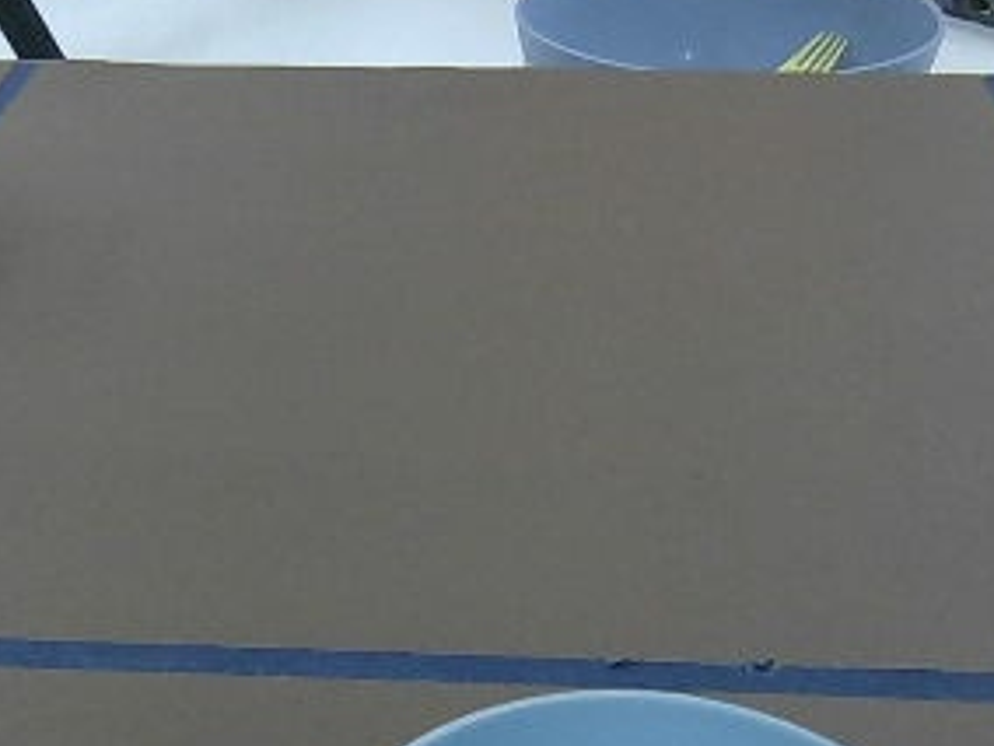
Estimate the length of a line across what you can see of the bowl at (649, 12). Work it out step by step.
Real size ≈ 19.8 cm
Edge pixels: (516, 9), (939, 16)
Apparent size = √((939 - 516)² + (16 - 9)²) = 423 px
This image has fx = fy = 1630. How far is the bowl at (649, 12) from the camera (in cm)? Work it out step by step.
Distance = focal length × real size / apparent size = 1630 × 19.8 / 423 = 76.3 cm
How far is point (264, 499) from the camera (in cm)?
40.7
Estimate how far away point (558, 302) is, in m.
0.50
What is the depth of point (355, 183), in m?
0.57
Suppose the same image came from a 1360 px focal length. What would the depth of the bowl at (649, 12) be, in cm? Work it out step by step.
Distance = focal length × real size / apparent size = 1360 × 19.8 / 423 = 63.7 cm
